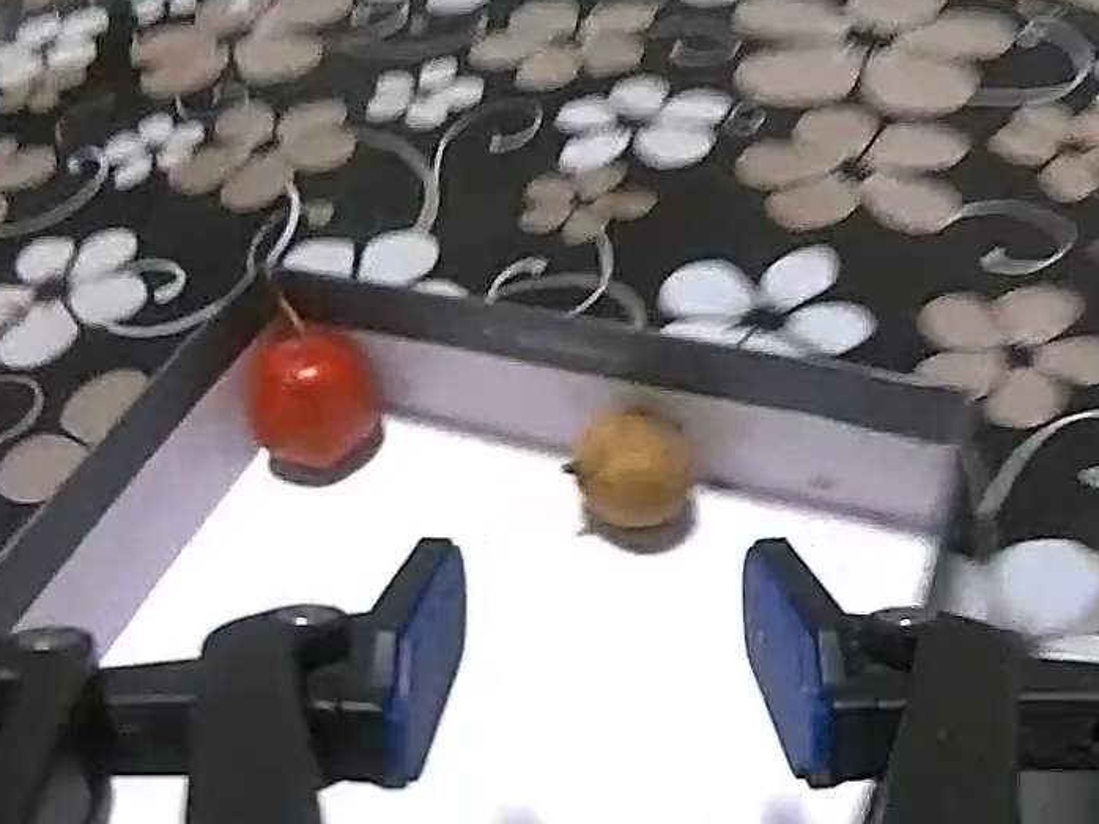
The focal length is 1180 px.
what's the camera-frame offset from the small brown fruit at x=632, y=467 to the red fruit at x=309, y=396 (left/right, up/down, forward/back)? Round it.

Left: 8 centimeters, up: 1 centimeter, forward: 3 centimeters

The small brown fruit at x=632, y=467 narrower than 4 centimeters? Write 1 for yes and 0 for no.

1

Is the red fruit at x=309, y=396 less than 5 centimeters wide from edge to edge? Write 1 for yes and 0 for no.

1

